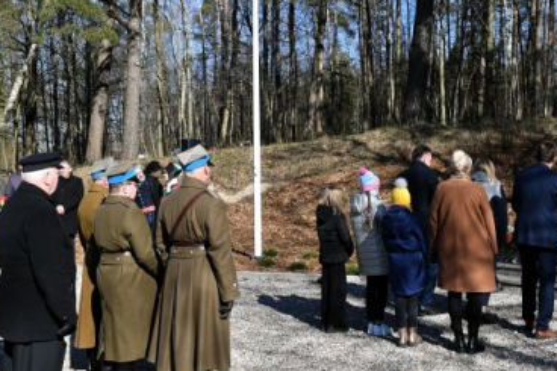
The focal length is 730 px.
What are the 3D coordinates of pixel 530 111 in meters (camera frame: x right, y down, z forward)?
(10.49, -3.11, 30.27)

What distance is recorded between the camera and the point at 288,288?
1064 centimetres

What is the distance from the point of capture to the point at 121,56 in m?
35.9

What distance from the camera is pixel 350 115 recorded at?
4621 centimetres

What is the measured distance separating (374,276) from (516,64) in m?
22.3

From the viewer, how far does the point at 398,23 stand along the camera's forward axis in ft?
108

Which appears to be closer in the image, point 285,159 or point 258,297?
point 258,297

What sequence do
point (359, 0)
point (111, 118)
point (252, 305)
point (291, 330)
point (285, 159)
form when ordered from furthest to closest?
point (111, 118) > point (359, 0) > point (285, 159) > point (252, 305) > point (291, 330)

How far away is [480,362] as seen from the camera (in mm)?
6577

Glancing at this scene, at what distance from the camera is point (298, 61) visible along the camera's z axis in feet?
136

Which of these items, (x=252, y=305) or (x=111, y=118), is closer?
(x=252, y=305)

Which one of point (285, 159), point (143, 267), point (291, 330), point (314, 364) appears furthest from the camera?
point (285, 159)

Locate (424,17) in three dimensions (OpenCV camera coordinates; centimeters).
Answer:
(402, -462, 1968)

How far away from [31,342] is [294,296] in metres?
5.79

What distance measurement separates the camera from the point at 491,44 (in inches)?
1222

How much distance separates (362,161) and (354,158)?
477 millimetres

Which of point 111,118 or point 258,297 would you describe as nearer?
point 258,297

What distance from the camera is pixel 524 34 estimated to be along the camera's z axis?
37620 mm

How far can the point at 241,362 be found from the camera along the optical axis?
6835 millimetres

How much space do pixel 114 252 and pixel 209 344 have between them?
1007 mm

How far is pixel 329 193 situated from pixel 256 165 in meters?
5.06

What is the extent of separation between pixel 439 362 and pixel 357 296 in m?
3.11

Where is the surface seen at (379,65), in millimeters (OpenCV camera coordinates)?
(5403, -6431, 38627)
